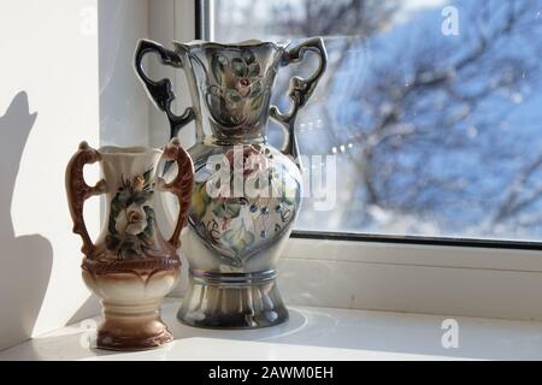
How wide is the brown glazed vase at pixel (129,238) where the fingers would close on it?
0.09 m
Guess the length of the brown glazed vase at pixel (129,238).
0.17 m
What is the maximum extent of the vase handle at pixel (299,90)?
0.11 m
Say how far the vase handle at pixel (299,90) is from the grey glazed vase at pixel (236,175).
0.11 m
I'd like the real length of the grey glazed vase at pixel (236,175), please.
0.26 m
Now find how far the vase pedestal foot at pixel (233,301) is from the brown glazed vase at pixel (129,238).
0.13 m
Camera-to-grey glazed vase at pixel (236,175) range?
1.30 m
